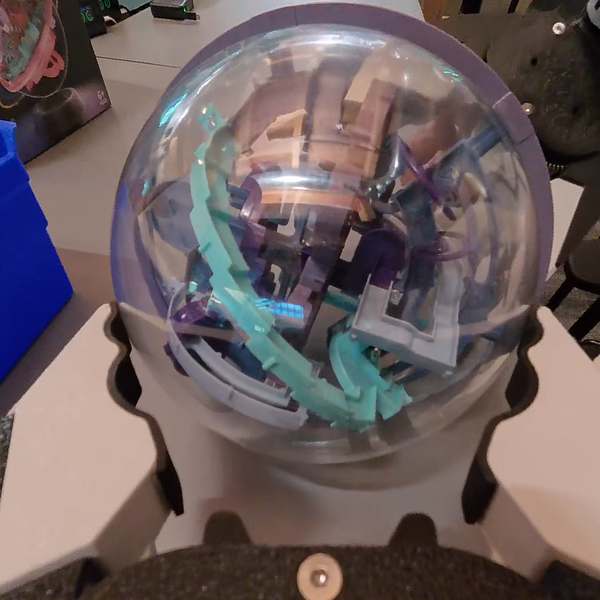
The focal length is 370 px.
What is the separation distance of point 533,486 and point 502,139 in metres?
0.091

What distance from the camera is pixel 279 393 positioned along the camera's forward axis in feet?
0.330

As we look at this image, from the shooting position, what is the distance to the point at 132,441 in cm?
7.4

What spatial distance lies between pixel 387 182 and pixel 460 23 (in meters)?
0.144

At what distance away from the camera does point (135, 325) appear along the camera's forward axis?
0.374ft

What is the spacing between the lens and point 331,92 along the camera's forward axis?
10.5cm

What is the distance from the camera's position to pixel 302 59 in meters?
0.108

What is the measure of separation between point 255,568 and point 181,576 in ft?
0.033

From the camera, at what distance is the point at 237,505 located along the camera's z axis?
0.165 m

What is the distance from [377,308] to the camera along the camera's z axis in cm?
9.6

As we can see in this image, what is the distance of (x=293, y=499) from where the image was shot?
0.166 metres

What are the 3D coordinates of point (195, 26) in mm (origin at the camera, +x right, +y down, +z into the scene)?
(-187, -494, 730)

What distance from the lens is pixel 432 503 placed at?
0.165 meters

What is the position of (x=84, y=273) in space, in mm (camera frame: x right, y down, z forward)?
(-149, -16, 268)

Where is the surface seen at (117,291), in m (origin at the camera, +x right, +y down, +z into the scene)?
(-0.055, -0.001, 0.117)

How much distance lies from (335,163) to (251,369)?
2.35 inches

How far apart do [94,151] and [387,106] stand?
37.2 cm
